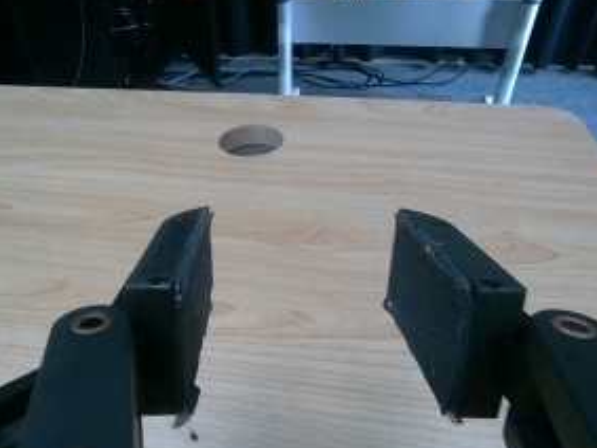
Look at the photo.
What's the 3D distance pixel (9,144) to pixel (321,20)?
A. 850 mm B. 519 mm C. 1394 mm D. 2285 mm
C
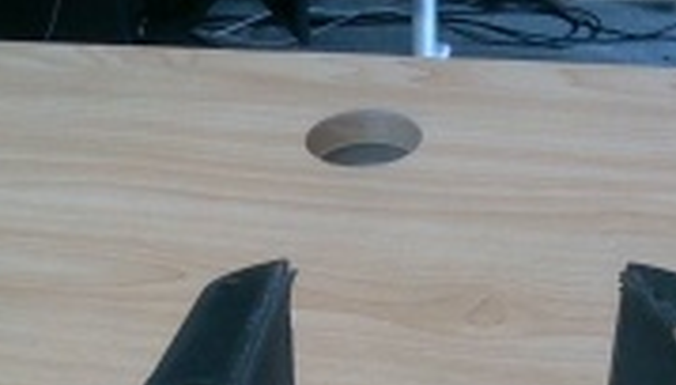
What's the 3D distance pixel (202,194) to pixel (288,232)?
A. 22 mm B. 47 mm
B
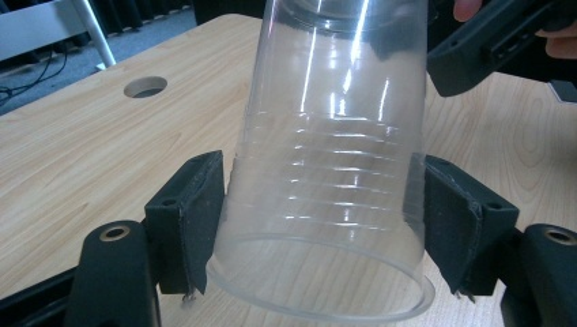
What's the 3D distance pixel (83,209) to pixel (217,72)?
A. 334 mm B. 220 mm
B
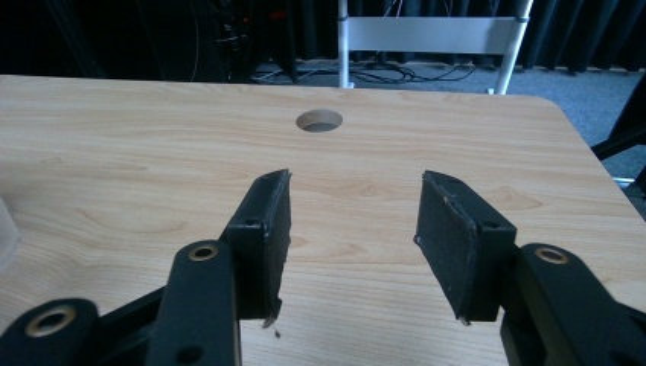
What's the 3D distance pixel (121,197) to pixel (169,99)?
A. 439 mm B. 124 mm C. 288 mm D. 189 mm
D
